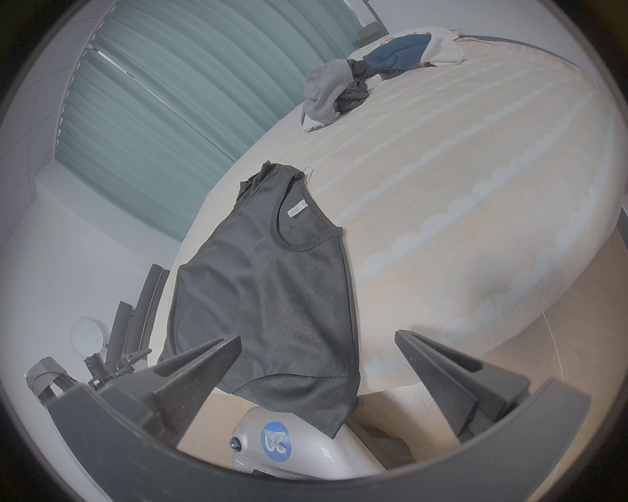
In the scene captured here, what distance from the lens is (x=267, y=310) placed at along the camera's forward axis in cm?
18.1

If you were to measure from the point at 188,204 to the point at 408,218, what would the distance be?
2.352 m

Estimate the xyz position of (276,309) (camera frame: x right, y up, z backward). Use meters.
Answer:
(-0.039, -0.062, -0.174)

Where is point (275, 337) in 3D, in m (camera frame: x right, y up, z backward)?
(-0.038, -0.087, -0.159)

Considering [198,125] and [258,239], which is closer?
[258,239]

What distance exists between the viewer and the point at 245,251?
0.283 metres

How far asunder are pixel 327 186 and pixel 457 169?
167mm

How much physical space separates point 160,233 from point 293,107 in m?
2.392

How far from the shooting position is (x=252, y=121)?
1232mm

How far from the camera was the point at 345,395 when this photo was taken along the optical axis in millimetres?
104

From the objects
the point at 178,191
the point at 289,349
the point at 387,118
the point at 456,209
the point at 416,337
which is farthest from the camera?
the point at 178,191

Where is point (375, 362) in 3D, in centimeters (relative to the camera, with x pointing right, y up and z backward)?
(4.7, -8.3, -10.9)

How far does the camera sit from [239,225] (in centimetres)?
36.2

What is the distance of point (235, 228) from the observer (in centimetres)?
36.9

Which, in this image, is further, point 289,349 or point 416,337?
point 289,349

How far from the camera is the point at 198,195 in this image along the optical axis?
1698 millimetres

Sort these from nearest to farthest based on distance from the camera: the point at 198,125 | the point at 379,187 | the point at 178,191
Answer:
the point at 379,187
the point at 198,125
the point at 178,191

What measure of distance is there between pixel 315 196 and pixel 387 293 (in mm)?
177

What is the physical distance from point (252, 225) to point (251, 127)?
59.09 inches

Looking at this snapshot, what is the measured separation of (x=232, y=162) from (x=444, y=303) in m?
1.913

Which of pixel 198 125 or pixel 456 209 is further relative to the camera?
pixel 198 125

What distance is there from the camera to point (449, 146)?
5.51 inches

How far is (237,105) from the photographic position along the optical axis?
3.611ft
